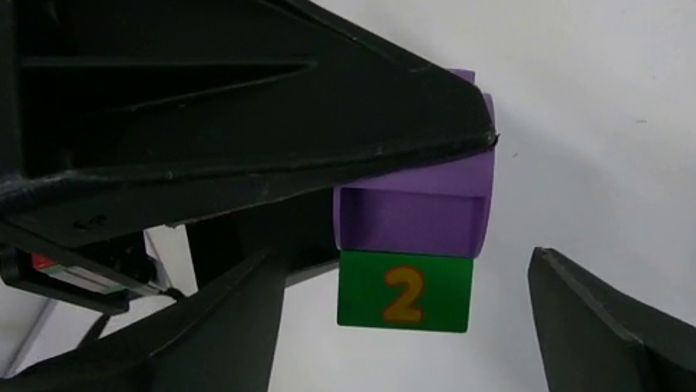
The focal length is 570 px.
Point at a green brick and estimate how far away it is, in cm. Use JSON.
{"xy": [388, 289], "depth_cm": 12.9}
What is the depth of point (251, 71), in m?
0.104
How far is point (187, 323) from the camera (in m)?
0.092
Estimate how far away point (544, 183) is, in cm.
32.3
